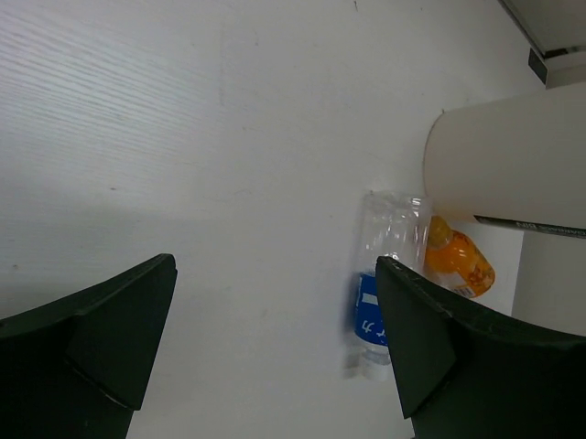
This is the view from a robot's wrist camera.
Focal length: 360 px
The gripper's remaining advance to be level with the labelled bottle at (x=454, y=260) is 17.5 cm.
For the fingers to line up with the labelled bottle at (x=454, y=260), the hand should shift 22.1 cm right.
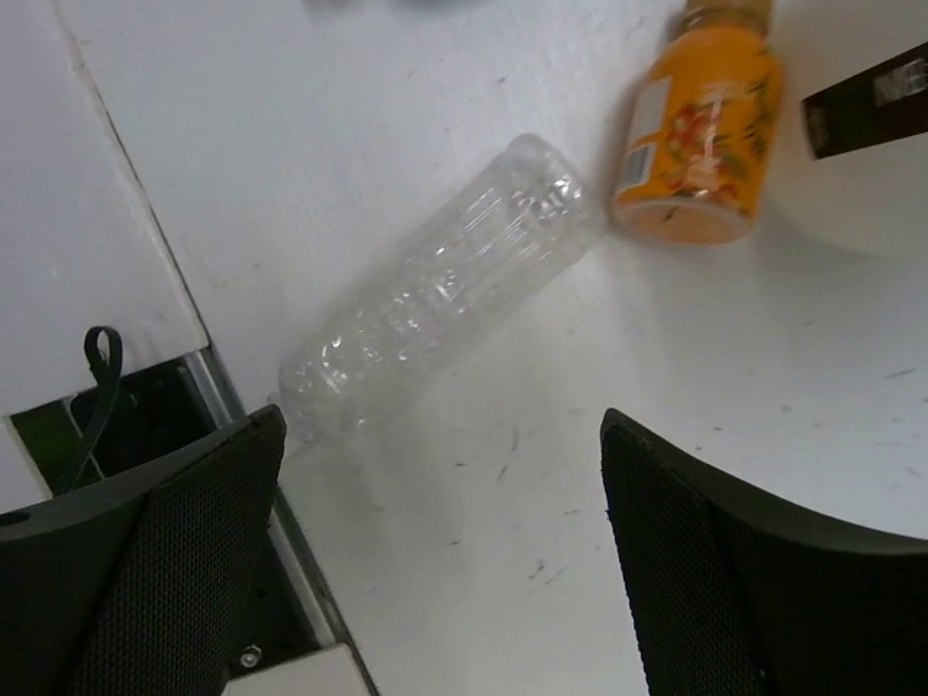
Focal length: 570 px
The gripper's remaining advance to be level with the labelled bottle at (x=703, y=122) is 14.7 cm.
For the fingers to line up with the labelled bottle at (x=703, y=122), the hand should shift 10.7 cm right.
